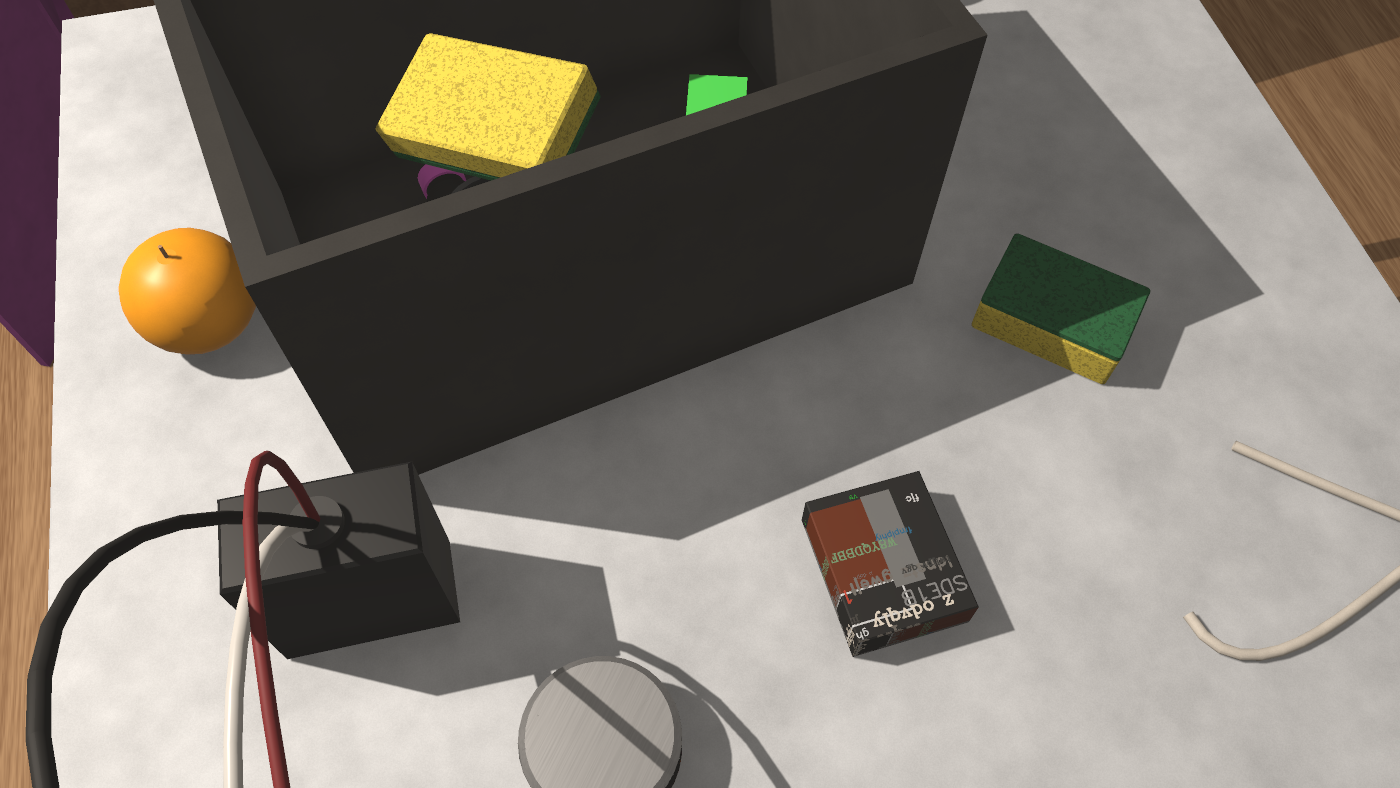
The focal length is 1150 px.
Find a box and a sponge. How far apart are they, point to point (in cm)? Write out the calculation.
Box: pixel (887, 563), depth ≈ 64.7 cm
Sponge: pixel (487, 108), depth ≈ 67.0 cm
Offset in the image plane ≈ 34.8 cm
Depth offset = 67.0 − 64.7 = 2.3 cm
Straight-line distance = √(offset in the image plane² + depth offset²) = √(34.8² + 2.3²) = 34.9 cm
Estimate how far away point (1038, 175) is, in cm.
82.3
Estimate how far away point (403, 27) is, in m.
0.734
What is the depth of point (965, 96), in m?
0.620
